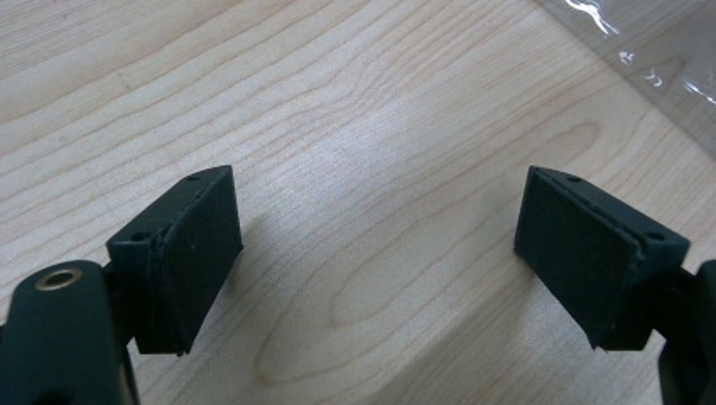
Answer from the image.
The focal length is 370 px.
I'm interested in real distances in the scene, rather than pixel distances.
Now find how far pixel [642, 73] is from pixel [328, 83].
around 111 mm
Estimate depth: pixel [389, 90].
around 122 mm
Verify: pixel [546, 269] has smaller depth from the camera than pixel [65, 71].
yes
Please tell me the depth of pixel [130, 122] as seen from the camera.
around 115 mm
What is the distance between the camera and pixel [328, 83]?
around 123 mm
